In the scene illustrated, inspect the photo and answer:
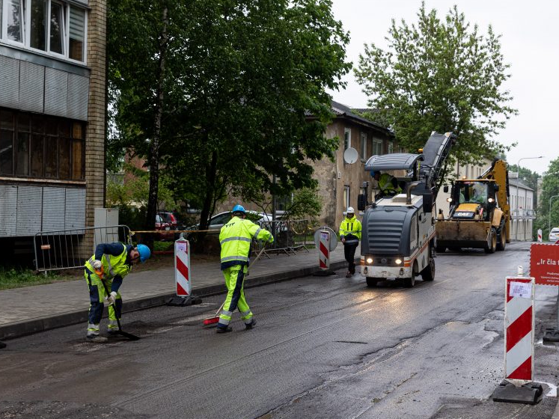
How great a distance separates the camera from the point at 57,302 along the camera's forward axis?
13184 mm

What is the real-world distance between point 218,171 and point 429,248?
9.69 meters

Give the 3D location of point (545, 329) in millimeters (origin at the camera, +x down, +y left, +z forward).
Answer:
(1752, -3876, 10987)

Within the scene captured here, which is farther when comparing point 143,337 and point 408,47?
point 408,47

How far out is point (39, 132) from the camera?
18052 mm

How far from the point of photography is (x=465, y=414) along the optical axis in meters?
6.55

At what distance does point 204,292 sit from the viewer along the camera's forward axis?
16.0 meters

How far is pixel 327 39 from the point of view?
24943 mm

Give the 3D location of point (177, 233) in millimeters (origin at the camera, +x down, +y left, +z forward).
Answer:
(777, 3249, 24333)

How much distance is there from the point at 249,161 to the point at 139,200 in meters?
5.99

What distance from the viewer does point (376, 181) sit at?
20.5 m

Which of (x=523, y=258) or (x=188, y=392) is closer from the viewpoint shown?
(x=188, y=392)

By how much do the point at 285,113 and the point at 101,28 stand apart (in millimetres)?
5709

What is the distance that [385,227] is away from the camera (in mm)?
16981

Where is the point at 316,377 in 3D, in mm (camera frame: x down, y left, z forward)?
(1771, -394, 7982)

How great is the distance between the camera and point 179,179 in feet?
80.5

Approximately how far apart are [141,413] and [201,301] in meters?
8.21

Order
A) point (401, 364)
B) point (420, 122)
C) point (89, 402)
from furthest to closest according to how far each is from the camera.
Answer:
1. point (420, 122)
2. point (401, 364)
3. point (89, 402)

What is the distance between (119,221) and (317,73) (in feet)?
26.4

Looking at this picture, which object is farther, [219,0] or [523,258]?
[523,258]

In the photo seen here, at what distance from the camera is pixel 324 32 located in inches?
977

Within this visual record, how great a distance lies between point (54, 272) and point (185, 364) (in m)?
9.82

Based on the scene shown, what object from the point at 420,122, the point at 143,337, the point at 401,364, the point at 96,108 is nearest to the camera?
the point at 401,364
